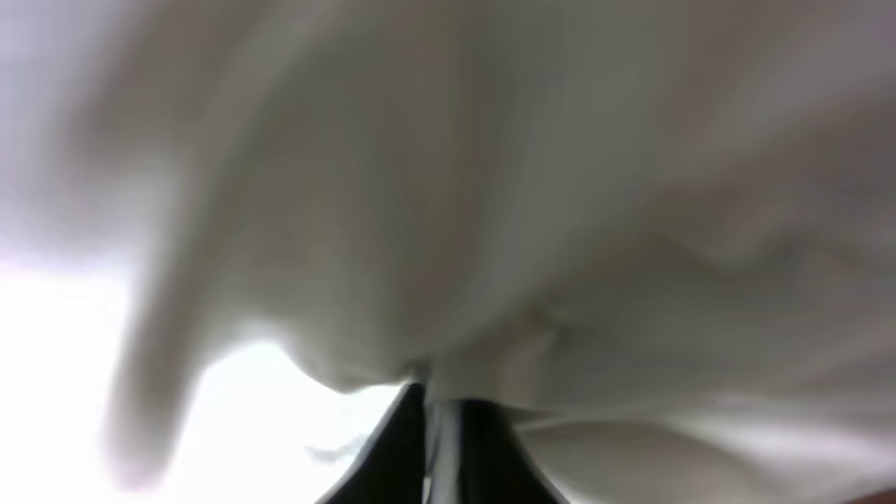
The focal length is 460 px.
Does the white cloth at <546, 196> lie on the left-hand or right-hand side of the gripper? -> Right, I think.
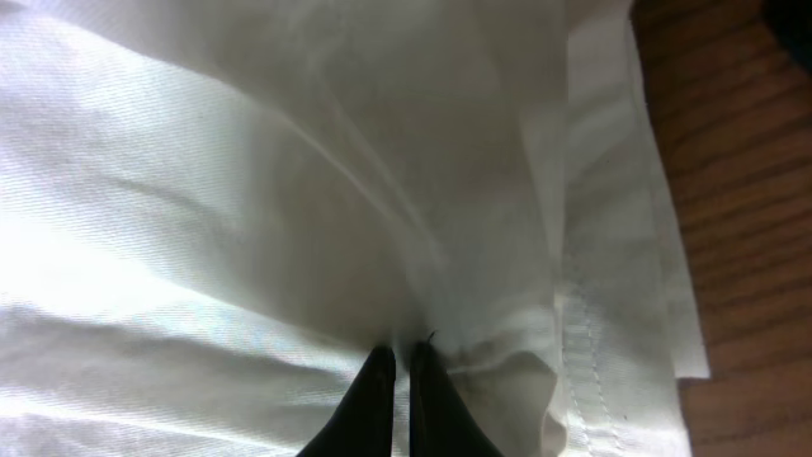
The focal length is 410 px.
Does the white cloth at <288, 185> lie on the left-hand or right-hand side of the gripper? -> Left, I think.
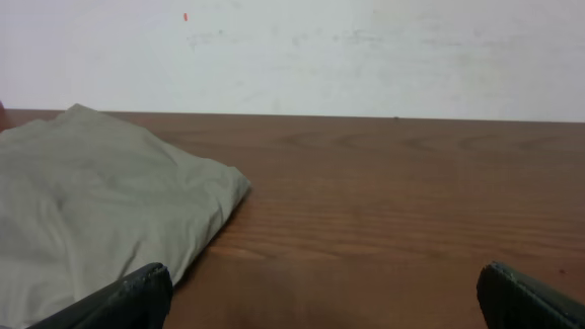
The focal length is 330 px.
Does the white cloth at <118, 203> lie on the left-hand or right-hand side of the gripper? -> Left, I think.
